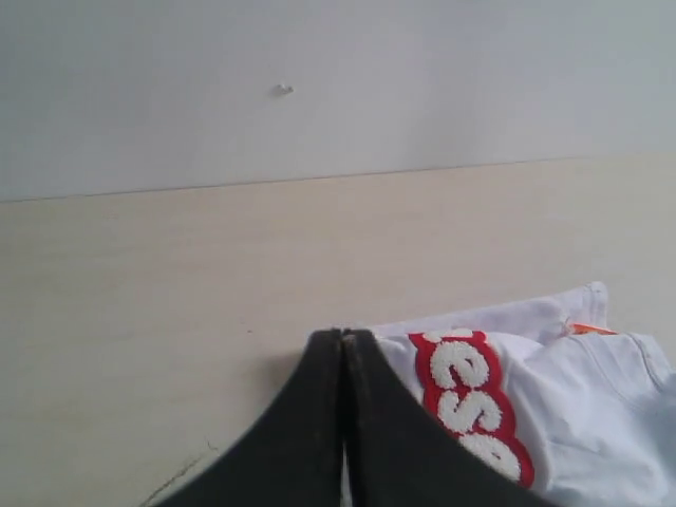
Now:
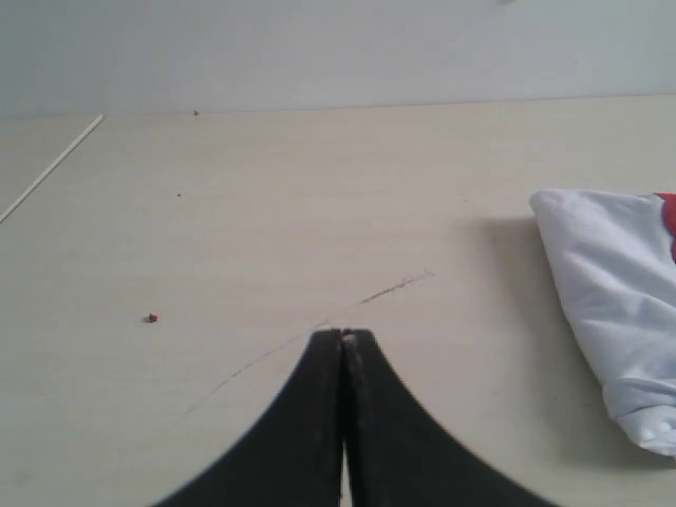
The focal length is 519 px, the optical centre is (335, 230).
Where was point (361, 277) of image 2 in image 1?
[136, 471]
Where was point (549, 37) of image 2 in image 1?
[323, 129]
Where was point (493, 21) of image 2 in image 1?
[268, 115]
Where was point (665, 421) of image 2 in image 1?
out of view
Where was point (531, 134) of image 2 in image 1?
[311, 230]
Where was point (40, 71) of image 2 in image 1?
out of view
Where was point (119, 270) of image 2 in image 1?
out of view
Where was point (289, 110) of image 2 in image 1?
[44, 199]
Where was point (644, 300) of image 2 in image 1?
hidden
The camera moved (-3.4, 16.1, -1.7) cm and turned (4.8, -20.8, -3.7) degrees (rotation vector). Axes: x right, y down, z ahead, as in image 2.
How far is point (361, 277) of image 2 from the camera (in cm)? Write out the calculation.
Match in image 1: (136, 471)
Lens distortion: small
With the camera's turn undone = (136, 471) rotated by (-4.8, 20.8, 3.7) degrees = (314, 499)
Disparity in y = 499 − 277 = 222 px
Pixels from centre = 499 − 230 = 269 px
Depth = (focal length × move down − pixels from centre × move ahead) / disparity = (519 × 16.1 − 269 × (-1.7)) / 222 = (8355.9 − (-457.3)) / 222 = 8813.2 / 222 = 39.7 cm
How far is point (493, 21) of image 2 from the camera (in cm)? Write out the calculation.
Match in image 1: (268, 115)
Lens distortion: small
With the camera's turn undone = (268, 115) rotated by (-4.8, 20.8, 3.7) degrees = (465, 160)
Disparity in y = 160 − 21 = 139 px
Pixels from centre = 160 − 230 = -70 px
Depth = (focal length × move down − pixels from centre × move ahead) / disparity = (519 × 16.1 − (-70) × (-1.7)) / 139 = (8355.9 − 119) / 139 = 8236.9 / 139 = 59.3 cm
